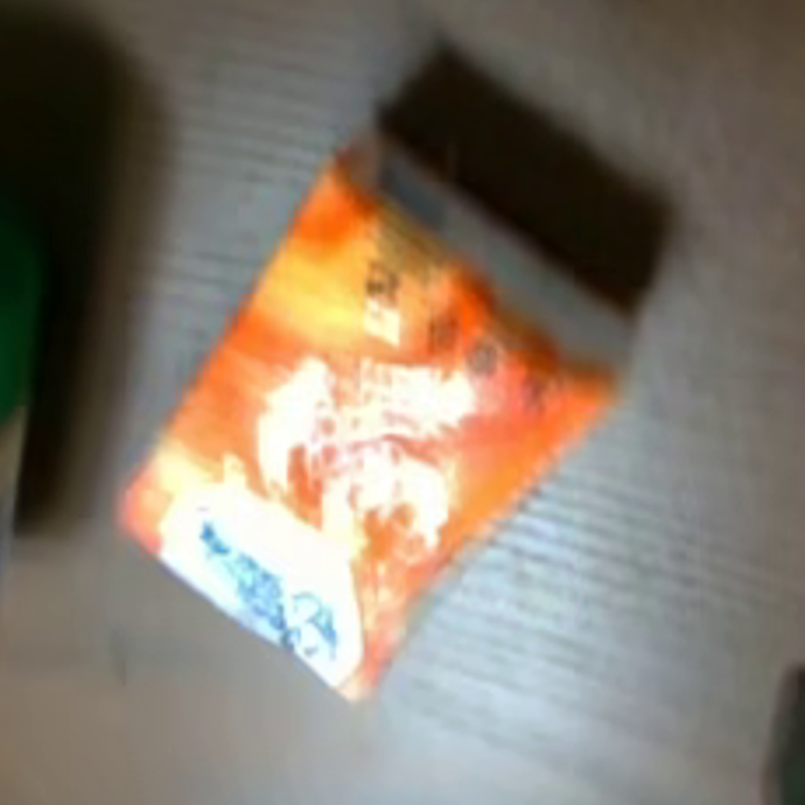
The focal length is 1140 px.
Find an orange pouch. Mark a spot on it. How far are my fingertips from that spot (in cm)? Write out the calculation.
Where the fingertips would meet: at (337, 776), depth ≈ 9.5 cm
Orange pouch: at (407, 376), depth ≈ 15.4 cm
Forward = object depth - fingertip depth = 15.4 - 9.5 = 5.9 cm
Right of the fingertips ≈ 0.9 cm
Down from the fingertips ≈ -3.3 cm
Distance = √(forward² + right² + down²) = √(5.9² + 0.9² + (-3.3)²) = 6.8 cm
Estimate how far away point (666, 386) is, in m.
0.178
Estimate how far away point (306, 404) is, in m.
0.161
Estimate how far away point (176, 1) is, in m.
0.177
